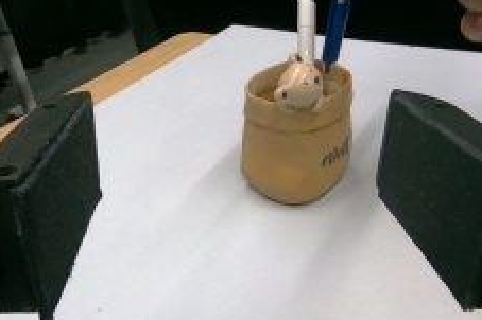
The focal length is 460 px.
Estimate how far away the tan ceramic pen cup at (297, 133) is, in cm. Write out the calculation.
Physical span ≈ 7.4 cm
Edge pixels: (242, 131), (350, 136)
Span in pixels = sqrt((350 - 242)^2 + (136 - 131)^2) = 108 px
Distance from the camera = focal length * physical span / span in pixels = 460 * 7.4 / 108 = 31.5 cm
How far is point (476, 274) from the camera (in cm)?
8.1
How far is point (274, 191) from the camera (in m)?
0.32
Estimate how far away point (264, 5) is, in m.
1.21
